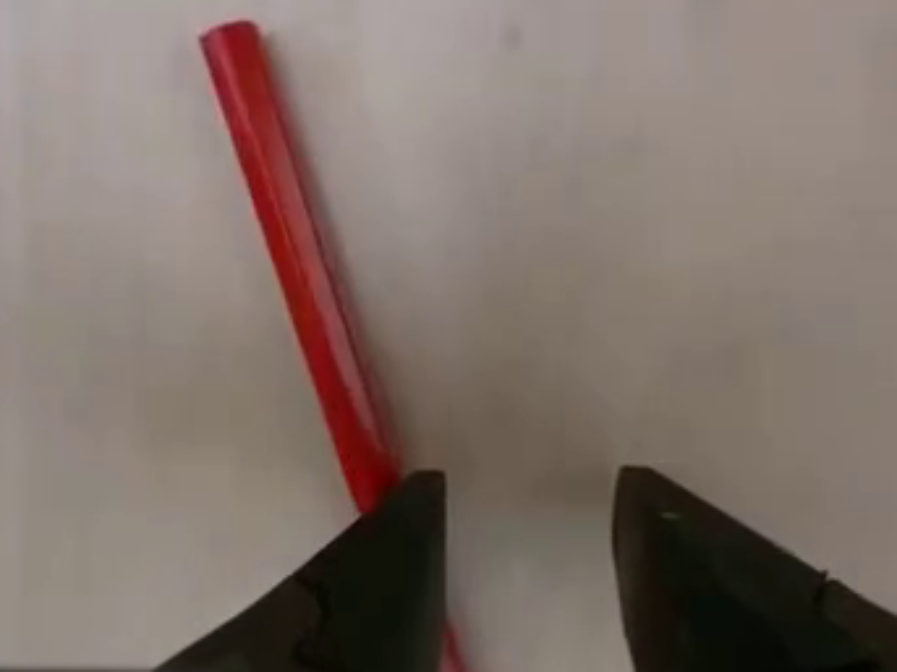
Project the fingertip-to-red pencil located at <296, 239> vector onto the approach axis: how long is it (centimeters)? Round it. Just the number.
1
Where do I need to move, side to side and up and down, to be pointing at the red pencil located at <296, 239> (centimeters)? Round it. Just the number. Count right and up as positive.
[-3, 3]
